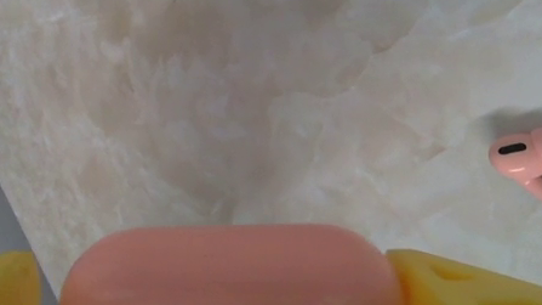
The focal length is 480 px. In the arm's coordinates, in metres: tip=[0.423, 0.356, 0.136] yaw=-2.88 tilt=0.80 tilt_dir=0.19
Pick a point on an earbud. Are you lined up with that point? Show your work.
Earbud: at (523, 156)
Spot straight below the gripper: (209, 274)
Error right in the picture ≈ 0.029 m
Error up in the picture ≈ -0.008 m (as if seen from straight overhead; perspective puts the point's pixel above the landing spot)
Picture right, in the arm's axes = (cos(yaw), sin(yaw)) = (cos(-2.88), sin(-2.88)) = (-0.966, -0.259)
Picture up, in the arm's axes = (-sin(yaw), cos(yaw)) = (0.259, -0.966)
Move = error right × picture right + error up × picture up = 0.029 × (-0.966, -0.259) + (-0.008) × (0.259, -0.966) = (-0.030, 0.000) m
Target = tip + move = (0.423, 0.356) + (-0.030, 0.000) = (0.393, 0.356) m
Length of the move = √((-0.030)² + 0.000²) = 0.030 m
Lined up (within 0.02 m)? 0.030 ≥ 0.02, so no
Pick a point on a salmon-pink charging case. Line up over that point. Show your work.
Salmon-pink charging case: at (280, 301)
Spot straight below the gripper: (209, 274)
Error right in the picture ≈ 0.019 m
Error up in the picture ≈ 0.009 m (as if seen from straight overhead; perspective puts the point's pixel below the landing spot)
Picture right, in the arm's axes = (cos(yaw), sin(yaw)) = (cos(-2.88), sin(-2.88)) = (-0.966, -0.259)
Picture up, in the arm's axes = (-sin(yaw), cos(yaw)) = (0.259, -0.966)
Move = error right × picture right + error up × picture up = 0.019 × (-0.966, -0.259) + 0.009 × (0.259, -0.966) = (-0.016, -0.014) m
Target = tip + move = (0.423, 0.356) + (-0.016, -0.014) = (0.407, 0.342) m
Length of the move = √((-0.016)² + (-0.014)²) = 0.021 m
Lined up to begin with (within 0.02 m)? 0.021 ≥ 0.02, so no
